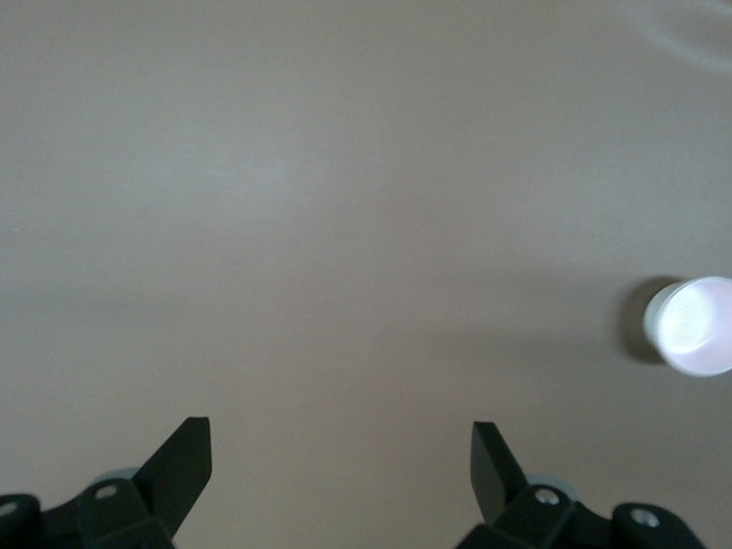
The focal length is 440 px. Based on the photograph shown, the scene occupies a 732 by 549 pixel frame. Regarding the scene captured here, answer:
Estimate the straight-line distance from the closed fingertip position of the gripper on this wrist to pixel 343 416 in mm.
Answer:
464

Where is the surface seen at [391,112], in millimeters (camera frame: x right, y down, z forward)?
(28, -212, 561)

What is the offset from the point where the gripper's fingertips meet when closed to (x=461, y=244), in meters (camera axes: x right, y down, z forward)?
(0.130, -0.108, 0.413)

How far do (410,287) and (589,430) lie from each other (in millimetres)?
313

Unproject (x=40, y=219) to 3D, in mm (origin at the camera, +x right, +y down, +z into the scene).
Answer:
(-445, -82, 594)

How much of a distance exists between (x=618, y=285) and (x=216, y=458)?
23.45 inches

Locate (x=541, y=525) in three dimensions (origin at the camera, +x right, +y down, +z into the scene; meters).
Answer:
(0.038, 0.054, 0.097)

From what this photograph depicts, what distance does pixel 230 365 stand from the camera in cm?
60.7

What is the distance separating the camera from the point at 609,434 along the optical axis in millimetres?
597

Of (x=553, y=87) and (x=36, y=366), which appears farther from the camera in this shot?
(x=36, y=366)

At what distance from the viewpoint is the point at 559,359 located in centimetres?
58.8

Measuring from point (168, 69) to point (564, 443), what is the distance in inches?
28.38

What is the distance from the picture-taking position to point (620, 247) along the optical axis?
0.57 m

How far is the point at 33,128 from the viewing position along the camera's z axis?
22.84 inches

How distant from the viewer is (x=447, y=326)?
0.59 m

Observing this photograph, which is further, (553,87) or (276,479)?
(276,479)

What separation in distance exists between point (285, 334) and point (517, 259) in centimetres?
32.3

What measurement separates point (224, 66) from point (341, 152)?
0.18 metres

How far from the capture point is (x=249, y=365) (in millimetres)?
606

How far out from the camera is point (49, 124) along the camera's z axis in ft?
1.90

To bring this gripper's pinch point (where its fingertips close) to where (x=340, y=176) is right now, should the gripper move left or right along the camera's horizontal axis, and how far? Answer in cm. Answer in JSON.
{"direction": "left", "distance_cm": 2.8}

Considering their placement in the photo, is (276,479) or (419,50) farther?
(276,479)

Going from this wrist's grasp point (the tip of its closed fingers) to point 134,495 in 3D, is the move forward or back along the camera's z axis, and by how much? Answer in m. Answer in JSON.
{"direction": "back", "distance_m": 0.054}

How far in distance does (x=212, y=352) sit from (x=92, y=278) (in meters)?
0.19

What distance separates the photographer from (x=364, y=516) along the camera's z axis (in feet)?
2.05
